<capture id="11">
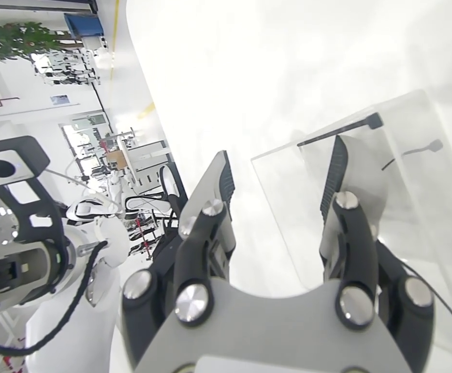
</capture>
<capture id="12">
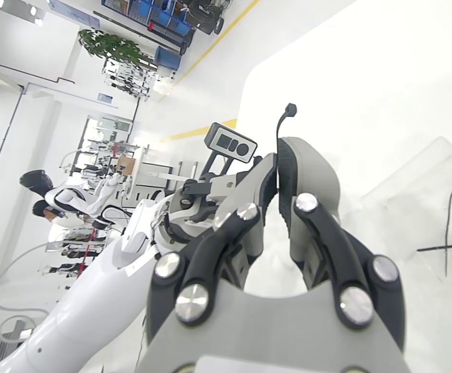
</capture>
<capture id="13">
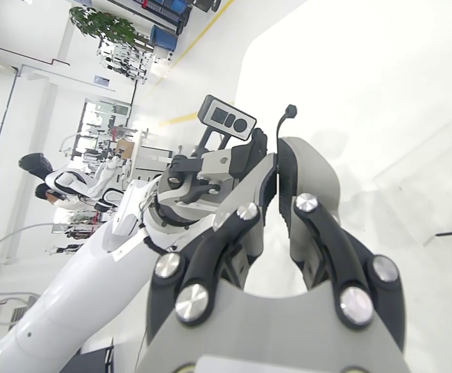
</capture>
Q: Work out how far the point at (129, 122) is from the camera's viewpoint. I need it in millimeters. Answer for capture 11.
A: The camera sees the point at (129, 122) at a depth of 4980 mm.
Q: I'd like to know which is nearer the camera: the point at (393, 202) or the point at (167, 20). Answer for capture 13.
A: Between the point at (393, 202) and the point at (167, 20), the one closer to the camera is the point at (393, 202).
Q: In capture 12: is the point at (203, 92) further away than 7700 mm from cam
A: no
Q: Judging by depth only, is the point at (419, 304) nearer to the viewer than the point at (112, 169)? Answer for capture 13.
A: yes
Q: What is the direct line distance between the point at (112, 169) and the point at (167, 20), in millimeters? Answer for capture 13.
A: From the point at (112, 169) to the point at (167, 20) it is 3737 mm.
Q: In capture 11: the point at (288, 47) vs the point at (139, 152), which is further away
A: Of the point at (288, 47) and the point at (139, 152), the one farther from the camera is the point at (139, 152).
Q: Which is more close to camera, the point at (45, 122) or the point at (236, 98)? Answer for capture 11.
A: Of the point at (45, 122) and the point at (236, 98), the lower depth value goes to the point at (236, 98).
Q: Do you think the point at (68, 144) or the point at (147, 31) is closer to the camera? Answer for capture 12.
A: Between the point at (68, 144) and the point at (147, 31), the one closer to the camera is the point at (147, 31).
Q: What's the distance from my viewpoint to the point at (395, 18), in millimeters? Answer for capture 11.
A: The camera is separated from the point at (395, 18) by 66 mm.
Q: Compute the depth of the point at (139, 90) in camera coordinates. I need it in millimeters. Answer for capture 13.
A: Looking through the camera, the point at (139, 90) is about 5664 mm away.
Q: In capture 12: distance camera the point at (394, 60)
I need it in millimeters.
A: The point at (394, 60) lies at roughly 202 mm from the camera.
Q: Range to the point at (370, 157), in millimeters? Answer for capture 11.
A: Relative to the camera, the point at (370, 157) sits at a depth of 83 mm.
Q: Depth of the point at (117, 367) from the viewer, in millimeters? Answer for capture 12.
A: The point at (117, 367) appears at a camera distance of 3998 mm.
